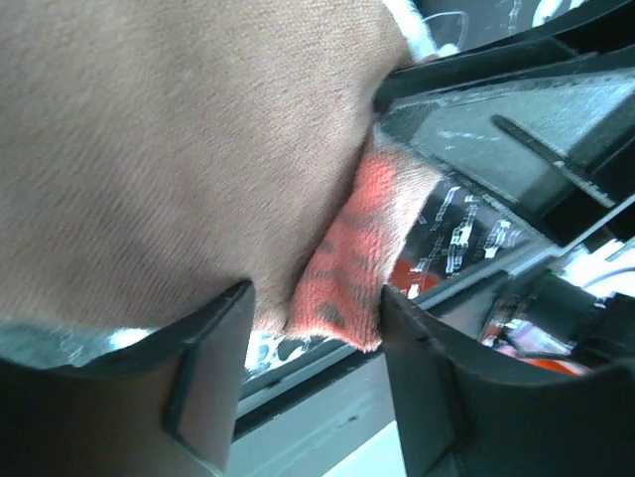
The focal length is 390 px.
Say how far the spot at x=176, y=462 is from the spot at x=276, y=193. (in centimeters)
About 8.1 centimeters, straight-line.

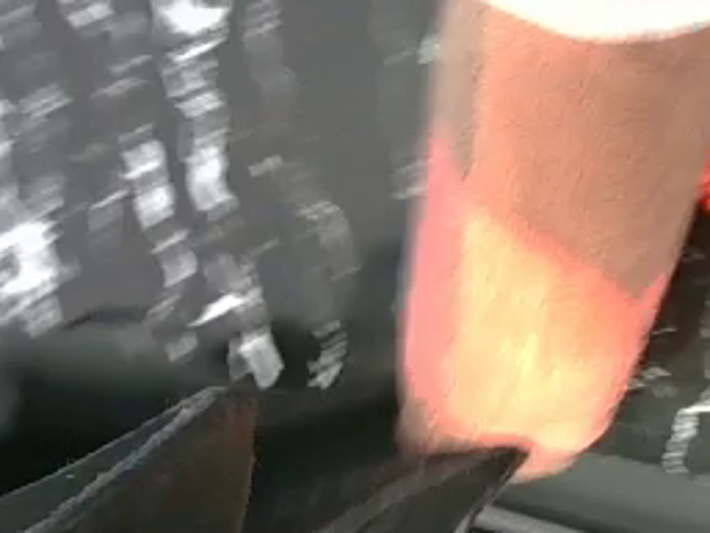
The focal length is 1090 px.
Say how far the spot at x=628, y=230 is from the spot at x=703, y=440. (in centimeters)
About 9.8 centimeters, straight-line.

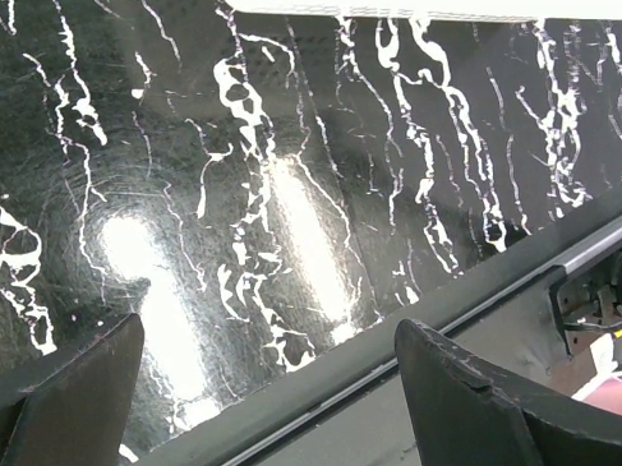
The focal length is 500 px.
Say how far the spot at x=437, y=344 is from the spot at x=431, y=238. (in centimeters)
About 28.3 centimeters, straight-line.

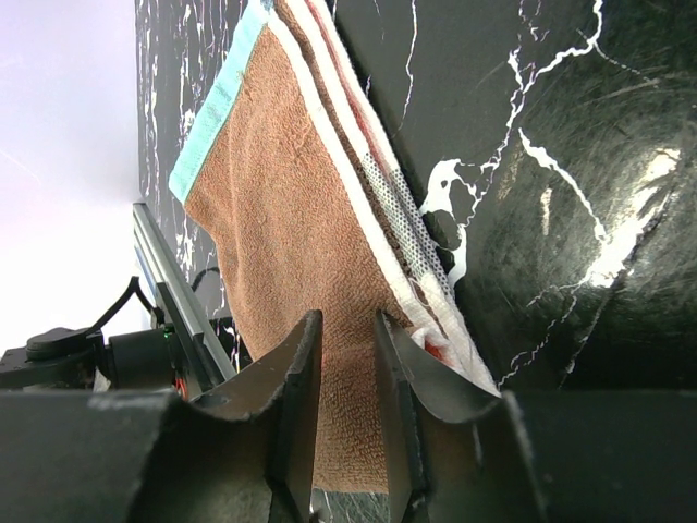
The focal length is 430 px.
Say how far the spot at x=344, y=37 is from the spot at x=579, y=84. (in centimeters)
About 10.1 centimeters, straight-line.

